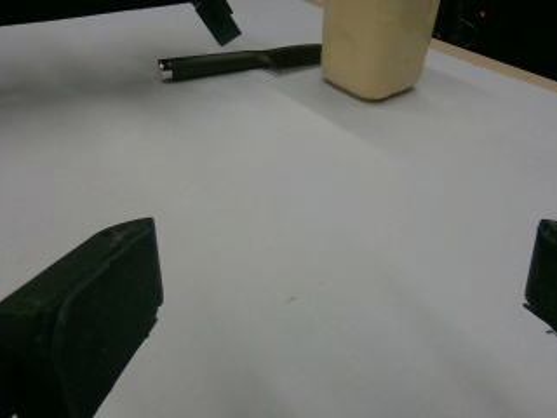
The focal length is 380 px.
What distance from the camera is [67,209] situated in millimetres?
244

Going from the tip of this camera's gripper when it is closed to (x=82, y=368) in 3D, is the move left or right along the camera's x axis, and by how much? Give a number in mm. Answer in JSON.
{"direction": "left", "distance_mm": 50}

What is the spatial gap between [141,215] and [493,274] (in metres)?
0.209

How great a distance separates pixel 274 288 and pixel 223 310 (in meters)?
0.028

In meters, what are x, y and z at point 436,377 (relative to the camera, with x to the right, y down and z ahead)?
(0.069, 0.073, 0.159)

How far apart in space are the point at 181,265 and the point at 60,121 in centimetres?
20.3

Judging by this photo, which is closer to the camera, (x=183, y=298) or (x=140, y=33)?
(x=183, y=298)

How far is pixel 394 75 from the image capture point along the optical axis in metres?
0.337

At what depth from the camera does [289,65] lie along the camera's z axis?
409 mm

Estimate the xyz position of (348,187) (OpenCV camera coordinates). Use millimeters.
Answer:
(49, -15, 258)

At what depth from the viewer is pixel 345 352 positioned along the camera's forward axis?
16.9cm

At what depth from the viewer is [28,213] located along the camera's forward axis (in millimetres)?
243

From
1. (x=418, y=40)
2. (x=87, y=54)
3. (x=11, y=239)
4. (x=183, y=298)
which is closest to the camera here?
(x=183, y=298)

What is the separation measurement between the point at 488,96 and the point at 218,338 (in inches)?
13.79

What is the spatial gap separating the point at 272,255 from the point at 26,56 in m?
0.393

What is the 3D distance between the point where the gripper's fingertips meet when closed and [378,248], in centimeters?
11.4

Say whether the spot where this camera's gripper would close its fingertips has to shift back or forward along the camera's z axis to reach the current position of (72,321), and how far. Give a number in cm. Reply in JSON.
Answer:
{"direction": "back", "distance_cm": 5.0}

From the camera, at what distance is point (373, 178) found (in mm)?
266

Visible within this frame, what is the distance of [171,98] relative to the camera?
36.0cm

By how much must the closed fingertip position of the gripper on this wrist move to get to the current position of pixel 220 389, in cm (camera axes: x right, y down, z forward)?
(-4.2, 6.8, 4.8)

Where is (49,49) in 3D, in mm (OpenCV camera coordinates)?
(-256, -179, 446)

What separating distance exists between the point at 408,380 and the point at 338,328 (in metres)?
0.038

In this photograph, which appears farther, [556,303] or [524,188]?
[524,188]

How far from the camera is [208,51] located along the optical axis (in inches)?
17.75

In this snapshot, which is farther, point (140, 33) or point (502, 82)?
point (140, 33)

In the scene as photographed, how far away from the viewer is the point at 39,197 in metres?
0.254

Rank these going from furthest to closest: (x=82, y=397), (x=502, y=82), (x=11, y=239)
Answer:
(x=502, y=82) > (x=11, y=239) > (x=82, y=397)
